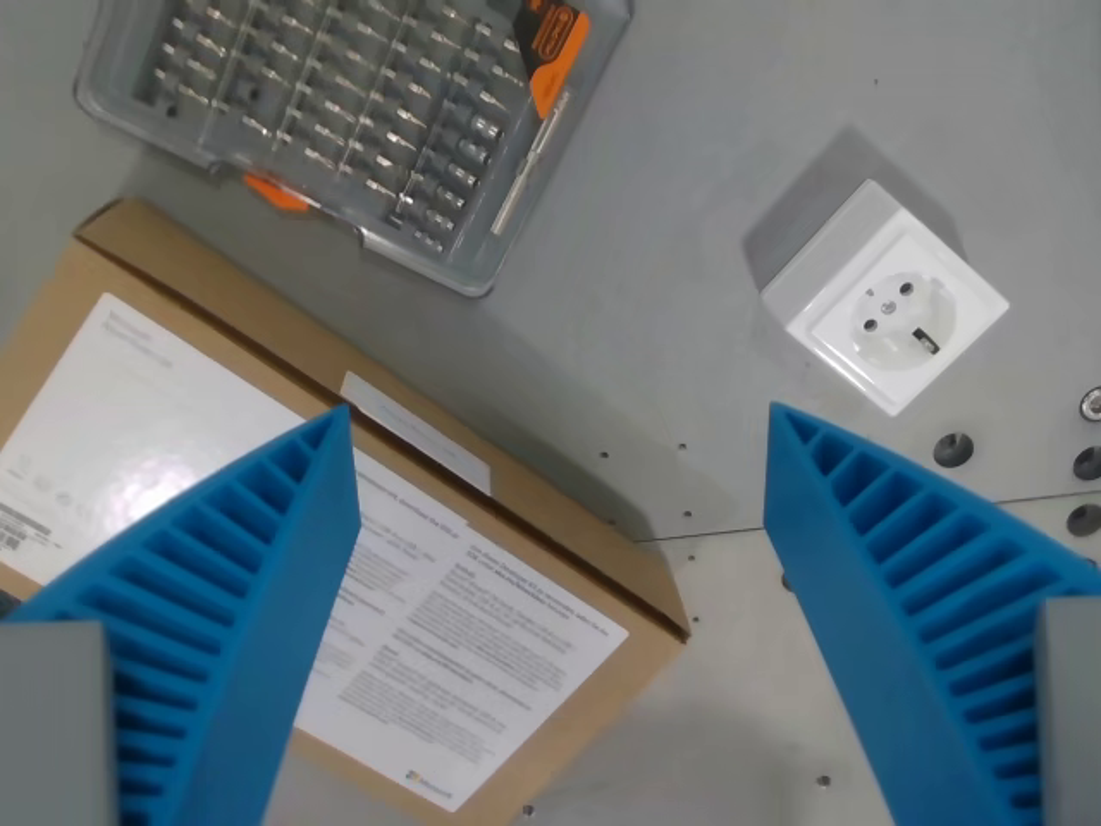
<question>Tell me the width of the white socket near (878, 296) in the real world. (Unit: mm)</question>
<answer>Somewhere near 74 mm.</answer>
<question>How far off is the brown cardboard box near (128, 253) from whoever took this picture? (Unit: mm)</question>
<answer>It's about 382 mm away.</answer>
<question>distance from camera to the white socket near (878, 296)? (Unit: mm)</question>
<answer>Close to 406 mm.</answer>
